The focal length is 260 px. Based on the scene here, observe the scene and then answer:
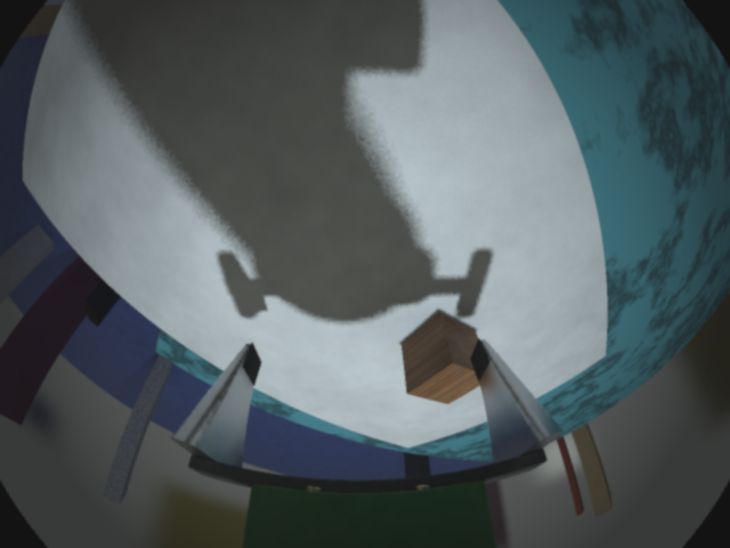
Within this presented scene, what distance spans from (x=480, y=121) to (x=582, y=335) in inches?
8.19

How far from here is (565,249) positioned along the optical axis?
122 millimetres

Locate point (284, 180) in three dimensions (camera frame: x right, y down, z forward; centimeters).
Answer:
(-3.5, -4.0, 10.4)

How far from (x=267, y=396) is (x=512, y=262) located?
238mm

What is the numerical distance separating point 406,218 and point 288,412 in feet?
0.790

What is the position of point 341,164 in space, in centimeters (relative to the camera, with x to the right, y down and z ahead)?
(-1.0, -4.5, 10.1)

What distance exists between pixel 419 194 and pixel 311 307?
0.086 meters

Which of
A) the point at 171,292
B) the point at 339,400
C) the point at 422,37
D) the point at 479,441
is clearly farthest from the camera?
the point at 479,441

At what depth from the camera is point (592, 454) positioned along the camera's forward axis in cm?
112.0

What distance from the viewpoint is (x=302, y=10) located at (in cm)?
6.0

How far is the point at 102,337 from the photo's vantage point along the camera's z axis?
125.9 cm

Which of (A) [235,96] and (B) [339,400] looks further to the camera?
(B) [339,400]

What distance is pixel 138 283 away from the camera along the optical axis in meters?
0.139

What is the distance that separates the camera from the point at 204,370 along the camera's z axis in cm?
20.3

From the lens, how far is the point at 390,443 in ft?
1.012

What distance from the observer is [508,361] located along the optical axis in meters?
0.187

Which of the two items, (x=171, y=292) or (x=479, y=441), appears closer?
(x=171, y=292)
